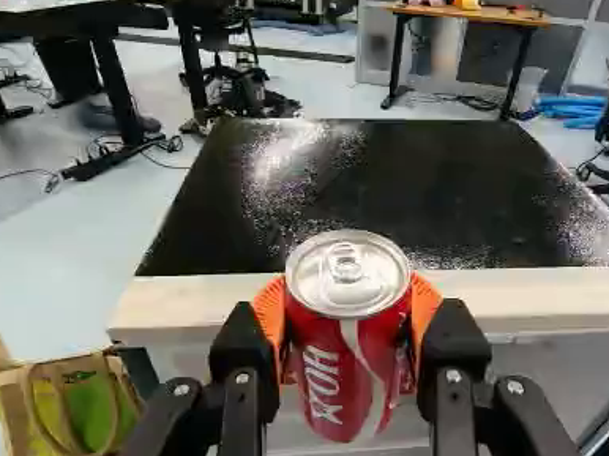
Q: Where along the depth axis is the spot at column 300, row 92, counting from the camera? Answer in metres.
A: 3.15 m
Q: Depth ordering question: the red can @ column 355, row 373 in front of the spot at column 532, row 422 relative to the camera?
A: no
Q: What is the true 3D distance from the red can @ column 355, row 373 to the spot at column 532, row 422? Answer in metres.
A: 0.08 m
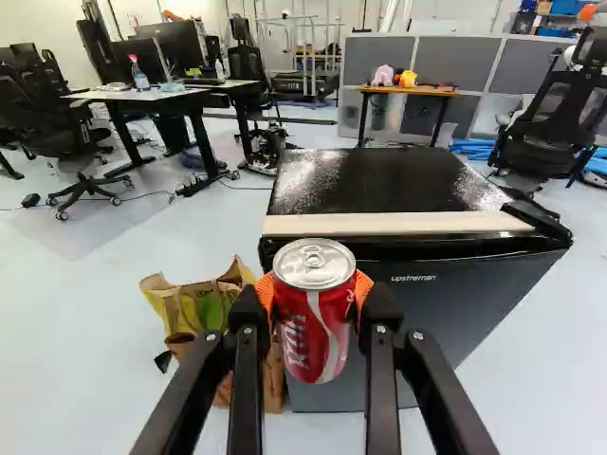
Q: Where along the depth axis is the pale strip @ column 398, row 224, counting from the camera? Answer in metres.
A: 0.36 m
Q: Depth ordering question: the spot at column 124, row 167 in front of the spot at column 218, row 289 relative to the camera?
A: no
Q: What is the true 3D distance from the spot at column 266, row 398 to the pale strip @ column 398, row 224? Answer in metres.
A: 0.76 m
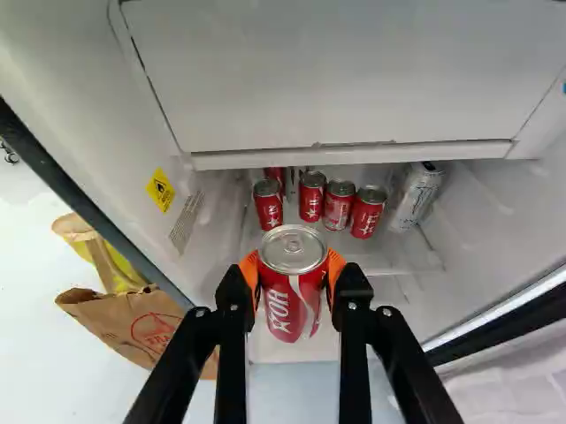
Q: Where along the depth axis is the red can @ column 295, row 305, counting from the camera? Answer in metres.
A: 0.17 m
Q: Depth ordering question: the spot at column 393, row 230 in front of the silver can @ column 413, row 197 relative to the camera?
A: no
Q: What is the true 3D distance from the spot at column 464, row 325 to the red can @ column 295, row 305? Answer in metres.
A: 0.35 m
